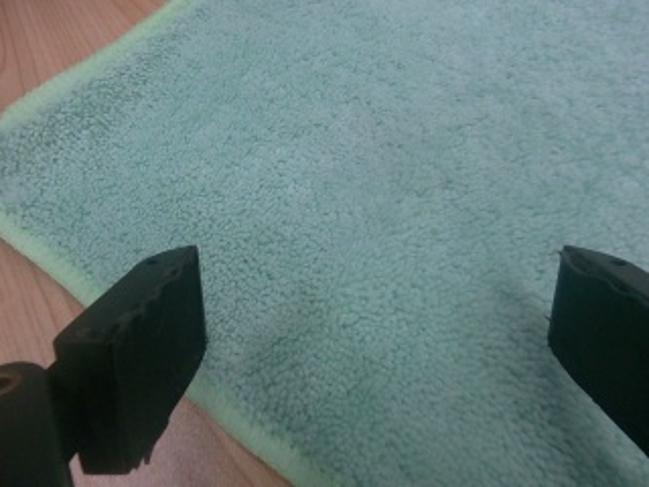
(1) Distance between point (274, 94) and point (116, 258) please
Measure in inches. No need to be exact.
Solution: ~3 in
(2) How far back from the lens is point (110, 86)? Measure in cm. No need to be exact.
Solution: ~16 cm
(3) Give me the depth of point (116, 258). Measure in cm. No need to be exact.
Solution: ~12 cm
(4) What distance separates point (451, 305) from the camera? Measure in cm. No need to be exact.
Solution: ~12 cm
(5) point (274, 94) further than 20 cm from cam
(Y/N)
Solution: N
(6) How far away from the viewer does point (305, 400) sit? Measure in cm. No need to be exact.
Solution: ~10 cm
